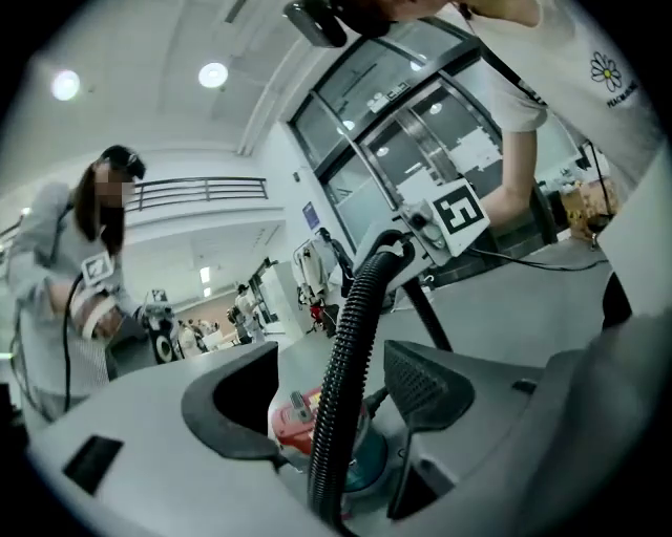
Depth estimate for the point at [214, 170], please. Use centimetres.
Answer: About 282.2 centimetres from the camera.
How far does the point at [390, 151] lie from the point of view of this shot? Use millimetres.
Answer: I'd say 1985 millimetres.
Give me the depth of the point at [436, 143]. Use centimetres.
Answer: That's 154.6 centimetres.
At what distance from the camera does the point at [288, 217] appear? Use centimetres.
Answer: 335.6 centimetres.
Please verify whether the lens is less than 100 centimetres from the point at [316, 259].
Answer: no
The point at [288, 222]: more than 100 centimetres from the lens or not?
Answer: yes
